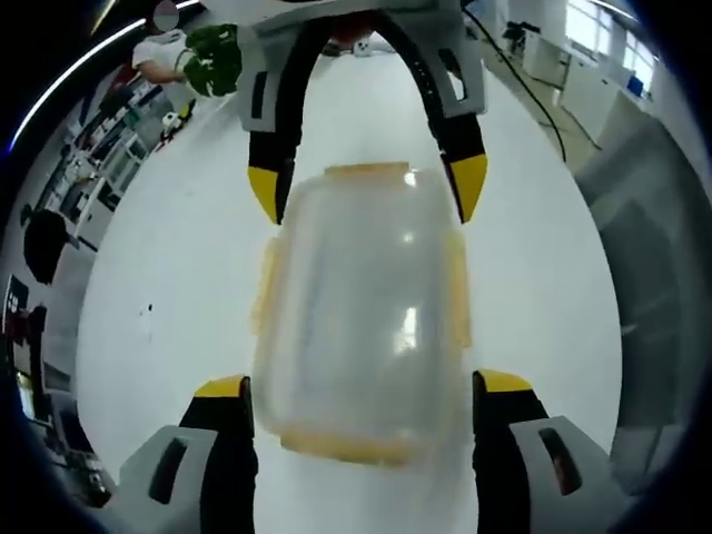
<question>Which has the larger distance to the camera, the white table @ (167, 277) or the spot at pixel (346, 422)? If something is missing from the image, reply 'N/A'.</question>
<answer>The white table @ (167, 277)</answer>
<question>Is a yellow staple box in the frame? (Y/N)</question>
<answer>N</answer>
